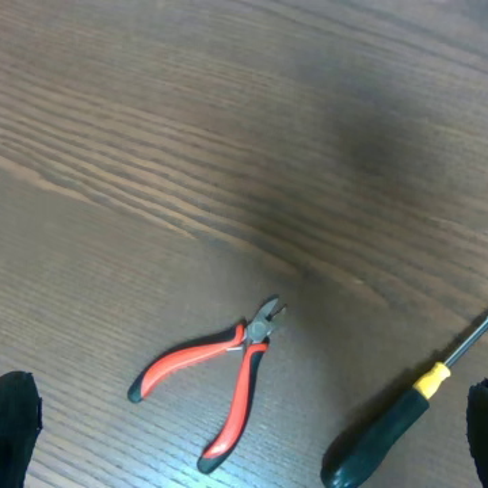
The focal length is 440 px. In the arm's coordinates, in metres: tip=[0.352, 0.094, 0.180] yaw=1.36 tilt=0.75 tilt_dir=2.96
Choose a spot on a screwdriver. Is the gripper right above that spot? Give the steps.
Screwdriver: at (358, 461)
Going straight down, the gripper lands at: (261, 385)
Offset right in the picture ≈ 0.057 m
Offset up in the picture ≈ -0.041 m
Picture right, in the arm's axes = (cos(yaw), sin(yaw)) = (cos(1.36), sin(1.36)) = (0.209, 0.978)
Picture up, in the arm's axes = (-sin(yaw), cos(yaw)) = (-0.978, 0.209)
Move = offset right * picture right + offset up * picture up = 0.057 * (0.209, 0.978) + (-0.041) * (-0.978, 0.209) = (0.052, 0.047) m
Goal = tip + move = (0.352, 0.094) + (0.052, 0.047) = (0.404, 0.141) m
Distance to move = sqrt(0.052^2 + 0.047^2) = 0.070 m
Lined up (within 0.02 m)? 0.070 >= 0.02, so no
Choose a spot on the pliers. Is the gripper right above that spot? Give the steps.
Pliers: at (244, 338)
Going straight down, the gripper lands at: (261, 385)
Offset right in the picture ≈ -0.010 m
Offset up in the picture ≈ 0.028 m
Picture right, in the arm's axes = (cos(yaw), sin(yaw)) = (cos(1.36), sin(1.36)) = (0.209, 0.978)
Picture up, in the arm's axes = (-sin(yaw), cos(yaw)) = (-0.978, 0.209)
Move = offset right * picture right + offset up * picture up = -0.010 * (0.209, 0.978) + 0.028 * (-0.978, 0.209) = (-0.029, -0.004) m
Goal = tip + move = (0.352, 0.094) + (-0.029, -0.004) = (0.323, 0.090) m
Distance to move = sqrt((-0.029)^2 + (-0.004)^2) = 0.029 m
Lined up (within 0.02 m)? 0.029 >= 0.02, so no
